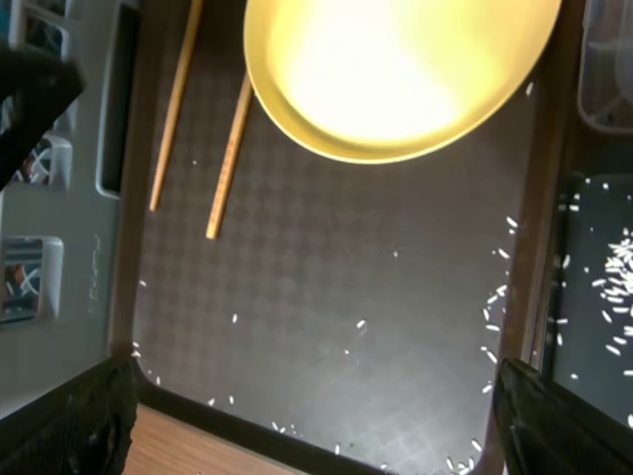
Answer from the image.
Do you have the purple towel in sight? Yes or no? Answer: No
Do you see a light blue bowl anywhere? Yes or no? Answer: No
